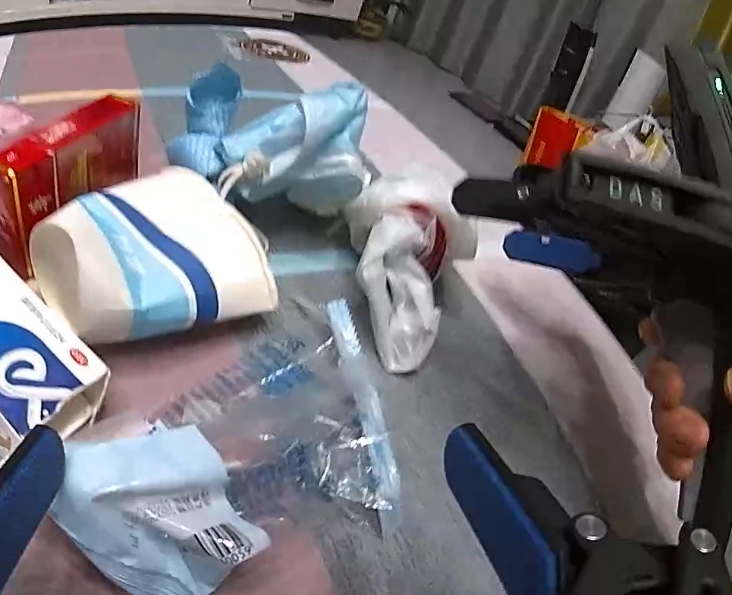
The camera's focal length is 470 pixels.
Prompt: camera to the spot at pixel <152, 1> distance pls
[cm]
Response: It's roughly 142.5 centimeters from the lens.

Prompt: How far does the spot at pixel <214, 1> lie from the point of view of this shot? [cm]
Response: I'd say 158.1 centimeters.

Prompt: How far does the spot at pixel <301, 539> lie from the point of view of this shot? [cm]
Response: Estimated at 15.0 centimeters.

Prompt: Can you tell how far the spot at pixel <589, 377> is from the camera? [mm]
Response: About 278 millimeters.

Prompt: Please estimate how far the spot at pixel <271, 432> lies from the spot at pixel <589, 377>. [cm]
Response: Approximately 21.2 centimeters.

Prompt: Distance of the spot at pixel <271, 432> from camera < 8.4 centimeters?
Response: No.

